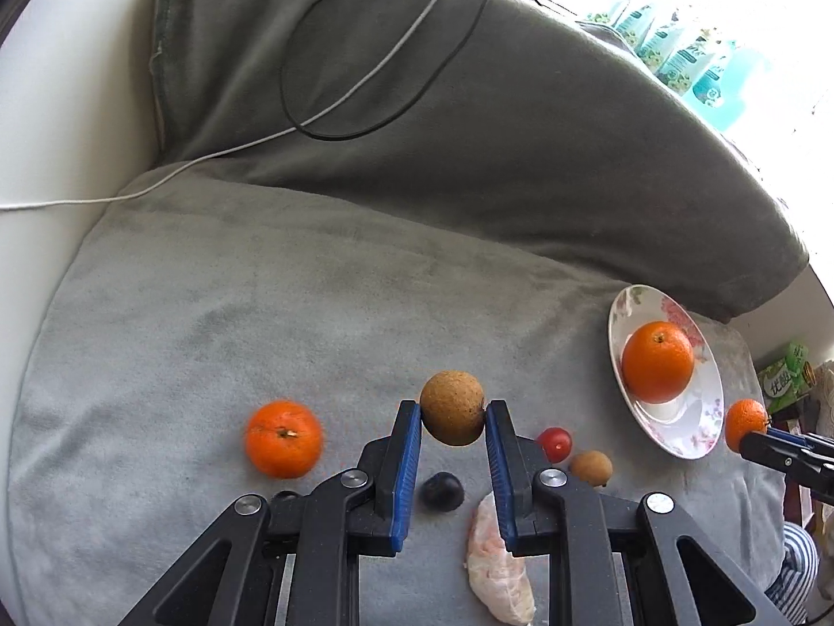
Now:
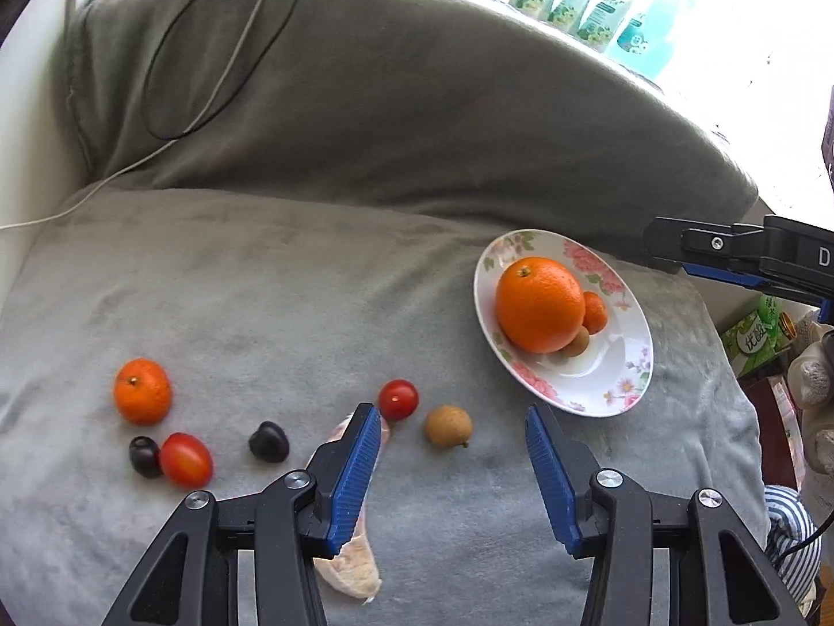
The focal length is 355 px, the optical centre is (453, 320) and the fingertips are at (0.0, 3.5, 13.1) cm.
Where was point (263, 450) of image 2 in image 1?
[438, 500]
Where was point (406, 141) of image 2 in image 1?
[544, 184]
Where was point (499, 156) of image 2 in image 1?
[620, 211]
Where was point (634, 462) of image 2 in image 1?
[702, 495]
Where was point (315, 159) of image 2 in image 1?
[450, 184]
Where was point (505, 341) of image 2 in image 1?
[629, 392]
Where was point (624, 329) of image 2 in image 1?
[702, 381]
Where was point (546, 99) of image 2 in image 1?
[674, 169]
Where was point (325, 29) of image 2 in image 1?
[500, 56]
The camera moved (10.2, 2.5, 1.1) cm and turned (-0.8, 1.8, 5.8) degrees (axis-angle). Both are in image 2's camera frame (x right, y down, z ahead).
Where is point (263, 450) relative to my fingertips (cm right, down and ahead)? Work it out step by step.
In image 1: (438, 500)
Lens distortion: too large to triangulate
Estimated depth: about 16.4 cm
Right of the camera: about -10.4 cm
Down from the camera: about 7.1 cm
From the fingertips = (right, down, depth) - fingertips = (-10.4, 7.1, 16.4) - (0.0, 3.5, 13.1) = (-10.4, 3.6, 3.3) cm
Between the fingers? no
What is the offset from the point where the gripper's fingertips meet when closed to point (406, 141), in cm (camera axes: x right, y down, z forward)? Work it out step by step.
In image 1: (544, 184)
Lens distortion: too large to triangulate
Estimated depth: about 28.4 cm
Right of the camera: about -4.2 cm
Down from the camera: about -15.7 cm
From the fingertips = (right, down, depth) - fingertips = (-4.2, -15.7, 28.4) - (0.0, 3.5, 13.1) = (-4.2, -19.2, 15.3) cm
Between the fingers? no
